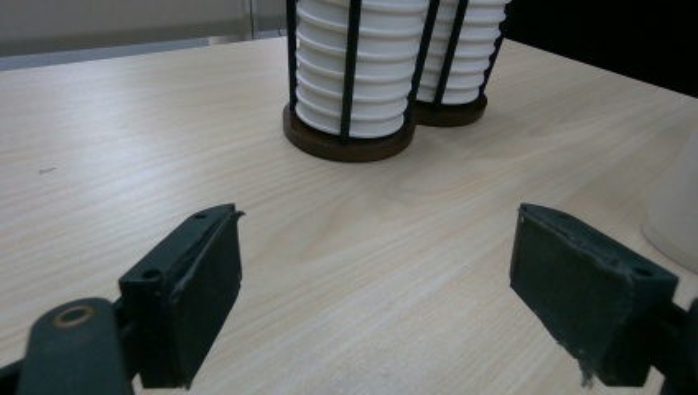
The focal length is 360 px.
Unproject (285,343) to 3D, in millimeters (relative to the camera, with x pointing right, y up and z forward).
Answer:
(-27, -61, 149)

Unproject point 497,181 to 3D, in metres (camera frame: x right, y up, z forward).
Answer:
(0.105, 0.011, 0.253)

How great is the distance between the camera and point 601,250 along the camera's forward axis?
7.0 cm

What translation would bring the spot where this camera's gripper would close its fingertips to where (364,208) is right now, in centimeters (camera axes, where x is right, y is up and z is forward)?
(0.0, 0.1, 10.5)

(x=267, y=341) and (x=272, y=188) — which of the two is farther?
(x=272, y=188)

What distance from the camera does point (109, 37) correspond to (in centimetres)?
131.9

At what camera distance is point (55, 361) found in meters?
0.050

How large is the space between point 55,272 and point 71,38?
4.910 ft

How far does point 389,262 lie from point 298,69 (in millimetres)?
151

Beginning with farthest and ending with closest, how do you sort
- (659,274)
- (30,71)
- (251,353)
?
(30,71)
(251,353)
(659,274)

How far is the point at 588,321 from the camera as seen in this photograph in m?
0.071

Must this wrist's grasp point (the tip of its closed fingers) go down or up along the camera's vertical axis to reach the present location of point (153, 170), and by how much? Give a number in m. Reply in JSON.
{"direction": "up", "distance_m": 0.025}

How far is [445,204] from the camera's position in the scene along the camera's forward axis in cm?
22.8

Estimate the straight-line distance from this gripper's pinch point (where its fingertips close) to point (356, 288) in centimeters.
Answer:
7.0

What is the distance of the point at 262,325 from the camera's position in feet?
0.505

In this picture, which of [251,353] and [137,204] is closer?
[251,353]

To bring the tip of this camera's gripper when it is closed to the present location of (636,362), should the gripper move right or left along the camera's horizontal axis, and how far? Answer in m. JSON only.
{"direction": "right", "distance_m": 0.043}

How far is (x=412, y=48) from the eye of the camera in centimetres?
23.4

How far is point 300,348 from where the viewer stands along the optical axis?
0.147 meters

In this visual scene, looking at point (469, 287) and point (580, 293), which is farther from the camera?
point (469, 287)

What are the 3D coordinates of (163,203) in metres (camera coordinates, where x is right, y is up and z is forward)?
(-0.108, -0.003, 0.207)

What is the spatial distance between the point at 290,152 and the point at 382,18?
0.109 metres

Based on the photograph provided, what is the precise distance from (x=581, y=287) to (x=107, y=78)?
0.408 metres

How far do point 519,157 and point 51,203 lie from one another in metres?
0.316

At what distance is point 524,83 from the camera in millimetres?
421

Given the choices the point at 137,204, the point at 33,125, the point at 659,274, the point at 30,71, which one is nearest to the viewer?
the point at 659,274

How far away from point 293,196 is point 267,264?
54mm
